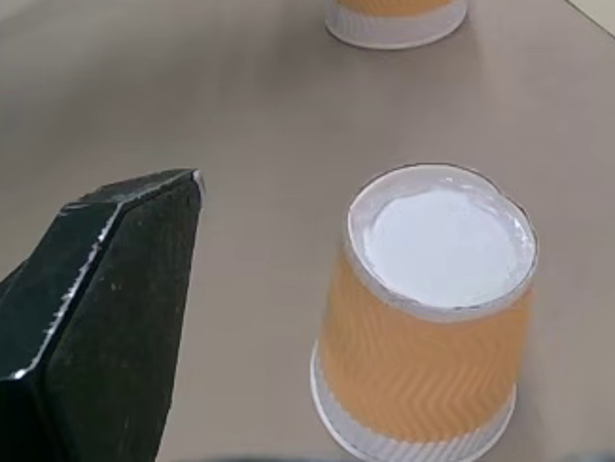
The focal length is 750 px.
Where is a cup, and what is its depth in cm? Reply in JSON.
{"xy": [426, 324], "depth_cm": 19.6}
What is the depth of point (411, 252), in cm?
20.4
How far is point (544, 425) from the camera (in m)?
0.254
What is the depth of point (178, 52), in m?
0.377
